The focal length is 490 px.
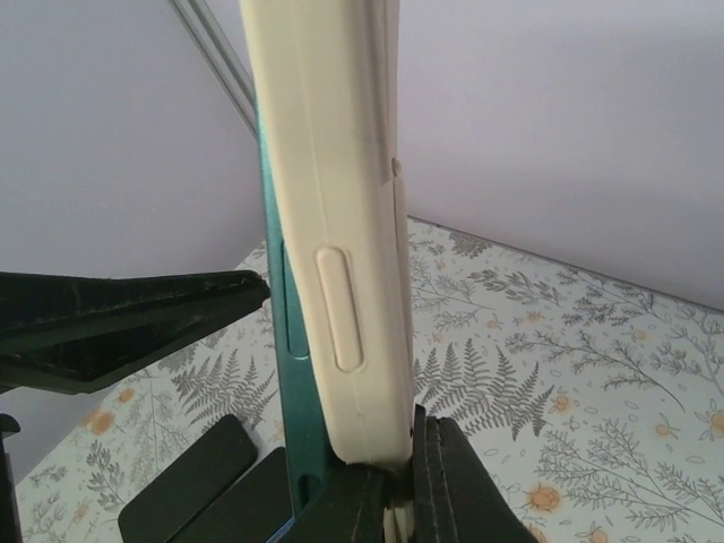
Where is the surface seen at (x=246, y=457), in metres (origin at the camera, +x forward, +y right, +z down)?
(0.485, -0.113, 0.183)

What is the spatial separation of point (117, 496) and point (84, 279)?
506 millimetres

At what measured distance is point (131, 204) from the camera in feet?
2.12

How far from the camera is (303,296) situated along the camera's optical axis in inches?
2.40

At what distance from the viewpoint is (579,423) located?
0.39 meters

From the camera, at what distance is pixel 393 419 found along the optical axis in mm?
69

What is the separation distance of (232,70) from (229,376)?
402 mm

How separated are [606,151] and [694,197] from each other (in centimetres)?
7.3

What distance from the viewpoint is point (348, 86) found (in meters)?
0.05

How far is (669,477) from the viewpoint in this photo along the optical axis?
340 mm

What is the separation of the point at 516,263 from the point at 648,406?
20.1cm

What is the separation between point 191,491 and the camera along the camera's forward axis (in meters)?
0.48

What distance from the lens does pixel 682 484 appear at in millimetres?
333

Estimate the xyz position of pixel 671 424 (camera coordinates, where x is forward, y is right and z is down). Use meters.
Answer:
(0.361, 0.243, 0.120)

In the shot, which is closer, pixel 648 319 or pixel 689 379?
pixel 689 379

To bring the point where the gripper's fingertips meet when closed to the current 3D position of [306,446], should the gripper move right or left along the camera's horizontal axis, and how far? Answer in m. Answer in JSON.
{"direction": "left", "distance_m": 0.018}

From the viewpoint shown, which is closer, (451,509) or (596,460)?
(451,509)

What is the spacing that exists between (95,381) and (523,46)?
34.7cm

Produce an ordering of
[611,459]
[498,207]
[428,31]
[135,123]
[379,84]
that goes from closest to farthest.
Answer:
[379,84], [611,459], [428,31], [498,207], [135,123]

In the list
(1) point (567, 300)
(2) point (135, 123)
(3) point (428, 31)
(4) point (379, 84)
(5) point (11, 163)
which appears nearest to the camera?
(4) point (379, 84)

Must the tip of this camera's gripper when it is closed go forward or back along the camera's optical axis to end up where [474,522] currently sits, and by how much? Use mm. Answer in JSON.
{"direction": "back", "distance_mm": 38}

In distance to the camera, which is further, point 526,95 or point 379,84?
point 526,95

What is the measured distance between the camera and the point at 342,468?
73mm

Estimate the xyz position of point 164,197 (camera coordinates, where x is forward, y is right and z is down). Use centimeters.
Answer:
(67.1, -26.4, -9.9)

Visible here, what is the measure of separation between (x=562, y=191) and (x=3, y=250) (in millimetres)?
601

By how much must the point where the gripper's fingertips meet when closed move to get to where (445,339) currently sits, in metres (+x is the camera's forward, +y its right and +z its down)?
(0.401, 0.077, 0.036)

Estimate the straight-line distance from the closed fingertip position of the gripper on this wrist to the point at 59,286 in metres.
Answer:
0.09
